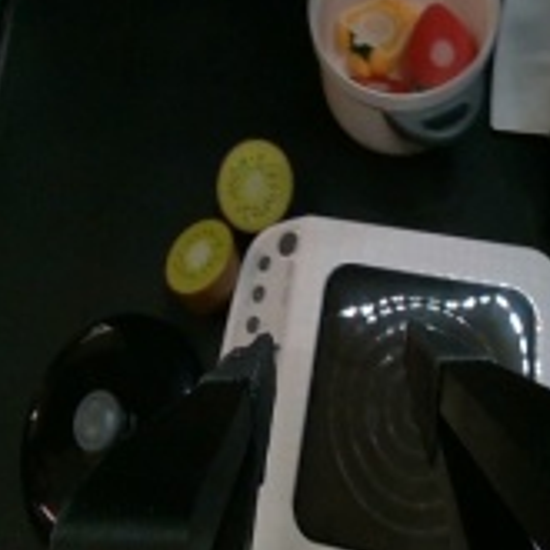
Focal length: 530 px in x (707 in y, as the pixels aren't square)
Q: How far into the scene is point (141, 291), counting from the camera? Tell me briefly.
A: Point (141, 291) has a depth from the camera of 33.3 centimeters.
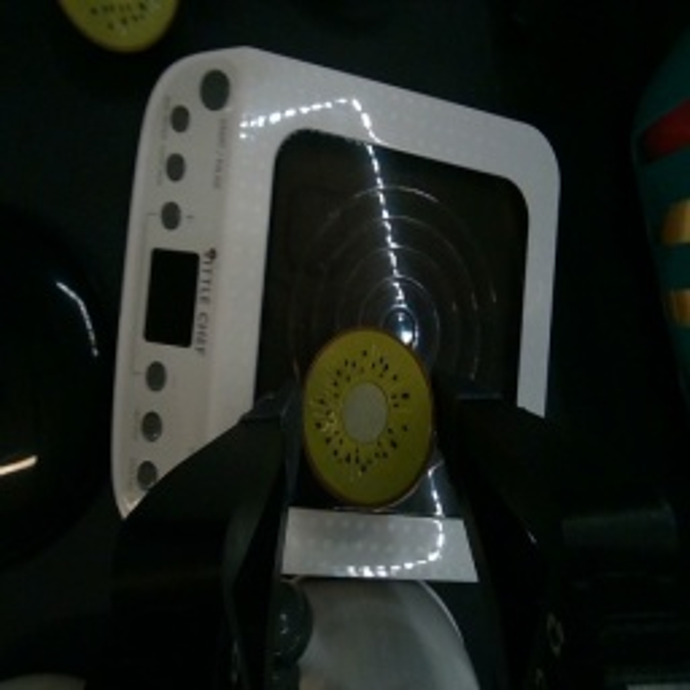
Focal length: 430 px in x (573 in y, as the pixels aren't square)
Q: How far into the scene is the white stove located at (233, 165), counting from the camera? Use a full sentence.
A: The white stove located at (233, 165) has a depth from the camera of 17.2 centimeters.
